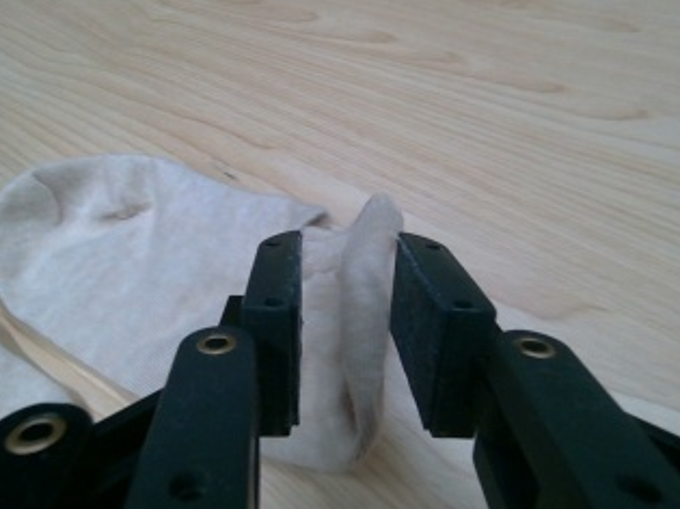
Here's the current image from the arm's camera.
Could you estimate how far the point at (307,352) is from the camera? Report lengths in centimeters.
12.9 cm or so.
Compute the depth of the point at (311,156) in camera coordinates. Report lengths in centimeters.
19.3 cm from the camera.
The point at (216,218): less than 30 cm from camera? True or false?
True.
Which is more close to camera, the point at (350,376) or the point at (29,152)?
The point at (350,376) is closer.
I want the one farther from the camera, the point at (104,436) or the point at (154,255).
That's the point at (154,255).
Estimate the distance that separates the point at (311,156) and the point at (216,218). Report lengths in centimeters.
Roughly 5.0 cm.
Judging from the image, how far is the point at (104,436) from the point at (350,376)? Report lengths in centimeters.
About 6.3 cm apart.
